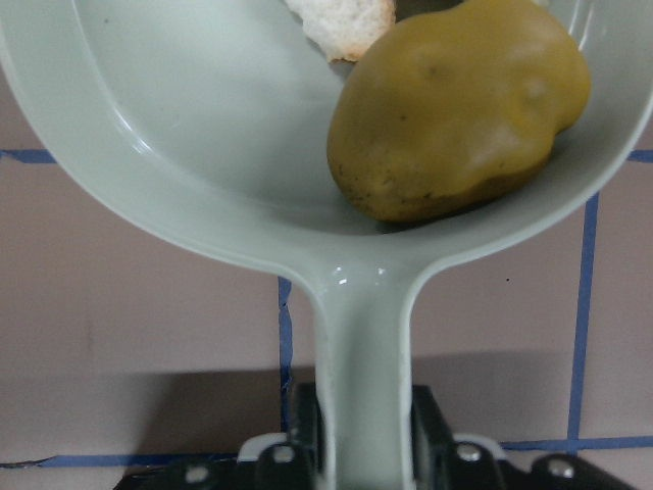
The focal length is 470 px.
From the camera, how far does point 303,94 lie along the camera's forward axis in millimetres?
194

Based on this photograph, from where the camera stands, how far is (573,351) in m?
0.387

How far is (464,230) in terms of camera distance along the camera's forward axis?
0.497 ft

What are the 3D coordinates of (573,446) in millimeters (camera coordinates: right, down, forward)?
(206, 169, 397)

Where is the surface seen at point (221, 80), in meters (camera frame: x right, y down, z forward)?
(-0.043, -0.066, 0.189)

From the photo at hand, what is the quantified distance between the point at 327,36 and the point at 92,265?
26.6 centimetres

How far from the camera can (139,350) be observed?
36.7cm

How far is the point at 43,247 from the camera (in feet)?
1.161

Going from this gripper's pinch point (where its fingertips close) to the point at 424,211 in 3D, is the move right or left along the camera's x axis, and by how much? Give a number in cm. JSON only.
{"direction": "right", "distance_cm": 2.0}

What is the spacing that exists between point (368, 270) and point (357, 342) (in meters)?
0.022

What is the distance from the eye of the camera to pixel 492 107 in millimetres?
140

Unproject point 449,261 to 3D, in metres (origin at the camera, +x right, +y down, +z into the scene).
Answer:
(0.036, 0.005, 0.143)

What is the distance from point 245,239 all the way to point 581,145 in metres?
0.115

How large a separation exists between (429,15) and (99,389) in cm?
35.6

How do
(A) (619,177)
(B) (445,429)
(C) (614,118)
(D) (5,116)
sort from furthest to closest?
(A) (619,177) > (D) (5,116) > (C) (614,118) > (B) (445,429)

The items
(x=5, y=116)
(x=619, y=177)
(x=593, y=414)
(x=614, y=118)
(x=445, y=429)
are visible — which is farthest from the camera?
(x=593, y=414)

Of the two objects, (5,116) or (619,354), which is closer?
(5,116)

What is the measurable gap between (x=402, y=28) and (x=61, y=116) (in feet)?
0.369

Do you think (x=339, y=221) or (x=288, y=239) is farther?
(x=339, y=221)

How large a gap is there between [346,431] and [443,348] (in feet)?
0.849

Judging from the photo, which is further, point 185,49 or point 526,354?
point 526,354

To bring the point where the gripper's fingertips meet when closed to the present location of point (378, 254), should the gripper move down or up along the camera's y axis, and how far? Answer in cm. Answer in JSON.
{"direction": "up", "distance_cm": 5.5}

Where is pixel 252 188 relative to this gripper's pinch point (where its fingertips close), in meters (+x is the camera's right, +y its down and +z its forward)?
(-0.042, -0.080, 0.031)

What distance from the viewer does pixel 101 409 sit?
14.65 inches

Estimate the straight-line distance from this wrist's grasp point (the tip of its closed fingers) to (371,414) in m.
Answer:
0.023

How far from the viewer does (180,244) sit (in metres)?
0.143

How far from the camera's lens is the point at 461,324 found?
0.378 metres
